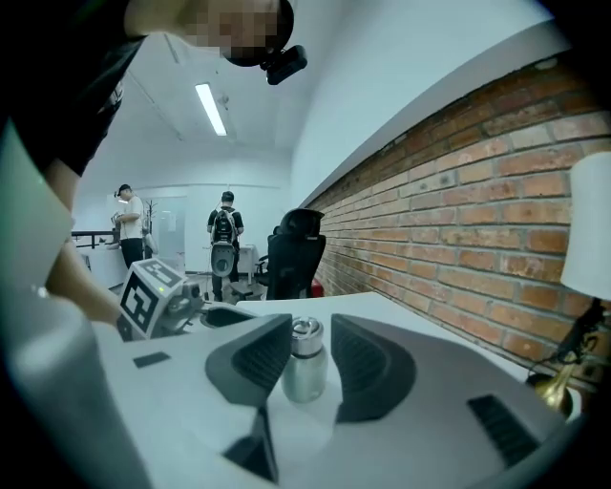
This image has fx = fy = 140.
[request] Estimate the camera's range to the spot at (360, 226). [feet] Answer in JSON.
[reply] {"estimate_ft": 2.6}
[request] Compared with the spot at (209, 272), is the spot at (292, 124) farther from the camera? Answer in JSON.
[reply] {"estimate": false}
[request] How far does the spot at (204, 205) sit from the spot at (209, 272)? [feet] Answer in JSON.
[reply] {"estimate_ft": 4.9}
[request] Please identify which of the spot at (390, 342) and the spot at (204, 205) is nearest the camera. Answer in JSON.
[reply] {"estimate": "spot at (390, 342)"}
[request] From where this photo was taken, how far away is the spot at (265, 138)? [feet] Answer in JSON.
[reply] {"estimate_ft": 8.7}
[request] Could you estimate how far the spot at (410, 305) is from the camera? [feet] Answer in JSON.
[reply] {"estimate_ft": 1.5}
